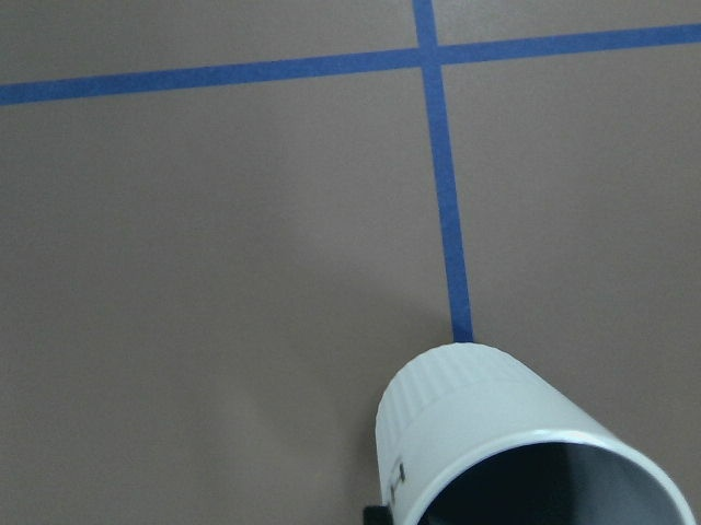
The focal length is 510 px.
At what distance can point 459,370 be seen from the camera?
172mm

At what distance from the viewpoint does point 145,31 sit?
9.83 inches

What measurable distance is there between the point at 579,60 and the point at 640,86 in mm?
34

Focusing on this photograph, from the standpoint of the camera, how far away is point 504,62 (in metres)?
0.26

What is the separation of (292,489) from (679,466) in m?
0.19

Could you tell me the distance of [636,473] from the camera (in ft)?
0.49

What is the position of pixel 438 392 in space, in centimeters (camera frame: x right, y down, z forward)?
(2.8, 4.2, 16.2)

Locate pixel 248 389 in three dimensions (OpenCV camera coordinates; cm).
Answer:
(-5.0, 6.2, 24.3)

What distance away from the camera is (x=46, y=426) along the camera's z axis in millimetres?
238

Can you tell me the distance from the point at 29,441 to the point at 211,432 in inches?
3.37

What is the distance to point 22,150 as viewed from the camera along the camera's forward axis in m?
0.24

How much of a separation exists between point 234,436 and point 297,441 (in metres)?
0.03

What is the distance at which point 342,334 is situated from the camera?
24.6cm

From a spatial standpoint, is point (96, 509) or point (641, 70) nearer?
point (96, 509)

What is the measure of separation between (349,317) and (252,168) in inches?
3.44

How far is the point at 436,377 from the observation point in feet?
0.56

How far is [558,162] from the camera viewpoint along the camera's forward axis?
25.5cm

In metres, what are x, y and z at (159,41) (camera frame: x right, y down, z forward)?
(-0.095, -0.109, 0.250)

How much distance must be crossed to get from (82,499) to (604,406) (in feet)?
0.83
